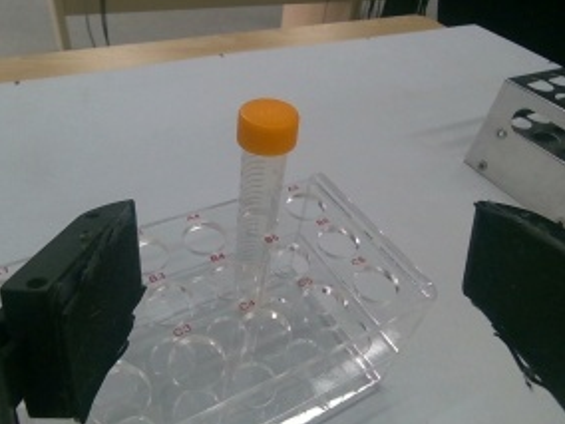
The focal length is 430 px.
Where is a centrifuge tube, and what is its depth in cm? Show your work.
Location: (269, 116)
Edges: (265, 276), (268, 98)
Size in pixels = sqrt((268 - 265)^2 + (276 - 98)^2) = 178 px
Real size ≈ 6.5 cm
Depth = focal length * real size / size in pixels = 430 * 6.5 / 178 = 15.7 cm
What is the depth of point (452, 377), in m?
0.216
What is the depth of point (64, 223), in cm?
26.5
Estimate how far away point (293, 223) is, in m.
0.182
